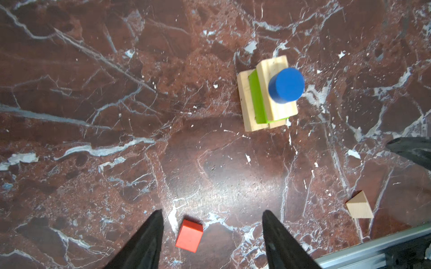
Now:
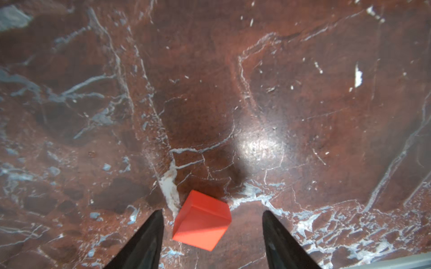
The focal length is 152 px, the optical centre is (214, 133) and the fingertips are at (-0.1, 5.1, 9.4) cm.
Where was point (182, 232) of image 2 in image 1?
[179, 242]
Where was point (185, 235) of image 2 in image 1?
[181, 243]
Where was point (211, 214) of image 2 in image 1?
[192, 229]
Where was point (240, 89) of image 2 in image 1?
[199, 170]
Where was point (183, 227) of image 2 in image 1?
[180, 239]
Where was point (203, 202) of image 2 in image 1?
[189, 224]
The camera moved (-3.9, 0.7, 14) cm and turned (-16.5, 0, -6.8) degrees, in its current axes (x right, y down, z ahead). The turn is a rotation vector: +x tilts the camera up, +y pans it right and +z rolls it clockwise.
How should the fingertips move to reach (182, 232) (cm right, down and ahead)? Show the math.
Same point in image 1: (179, 242)
Lens distortion: small, but non-square pixels can throw off triangulation
Depth by eye ≈ 9.9 cm
Right of the camera ≈ -2.1 cm
Down from the camera ≈ 6.1 cm
Offset = (right, down, depth) − fingertips = (-2.1, 6.1, 9.9) − (-0.1, 5.1, 9.4) = (-2.0, 1.0, 0.5) cm
Would the fingertips close on that exact spot? maybe
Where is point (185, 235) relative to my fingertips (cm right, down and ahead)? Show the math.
Same point in image 1: (181, 243)
Lens distortion: small, but non-square pixels can throw off triangulation
Depth by eye ≈ 10.0 cm
Right of the camera ≈ -1.9 cm
Down from the camera ≈ 6.3 cm
Offset = (right, down, depth) − fingertips = (-1.9, 6.3, 10.0) − (-0.1, 5.1, 9.4) = (-1.8, 1.2, 0.6) cm
Would the fingertips close on that exact spot? maybe
